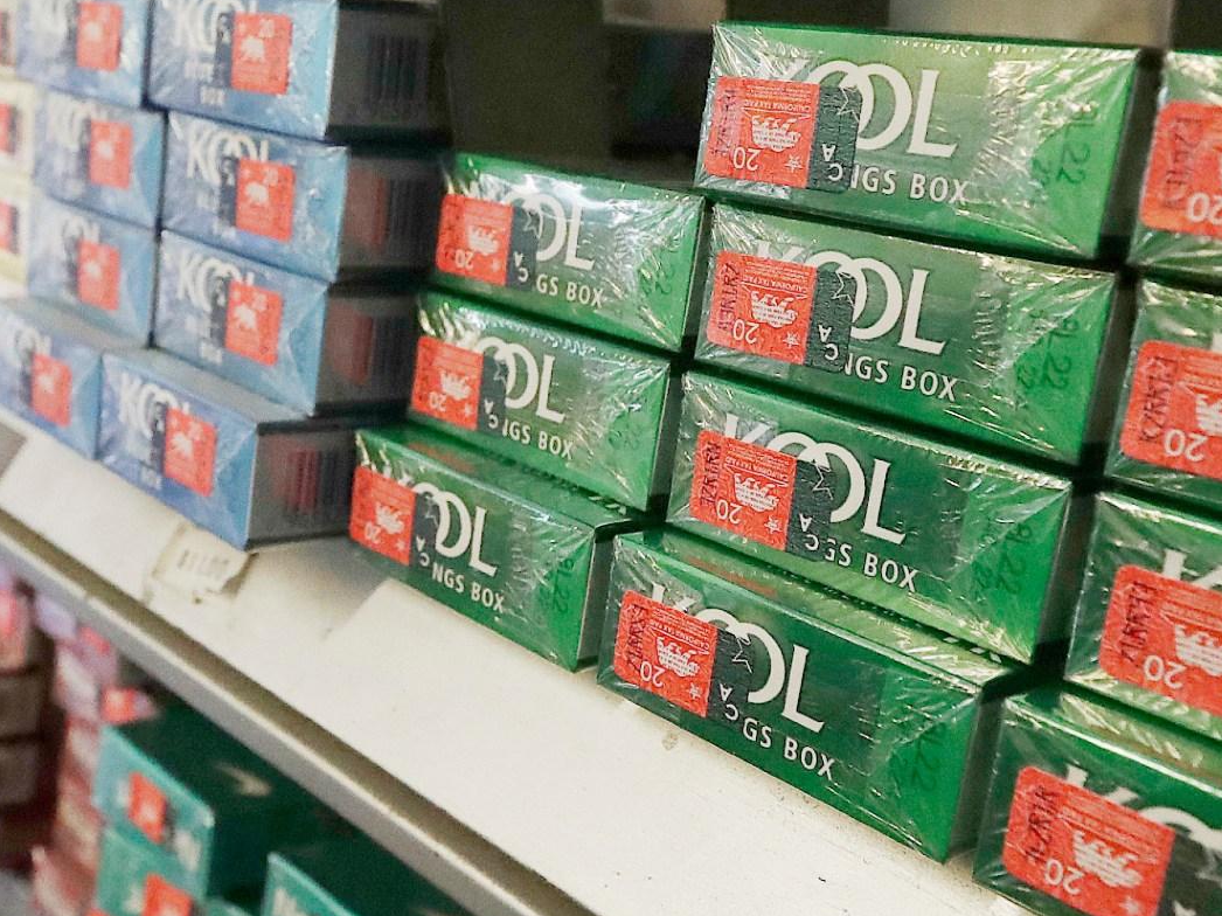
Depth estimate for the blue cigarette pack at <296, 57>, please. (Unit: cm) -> About 34.8 centimeters.
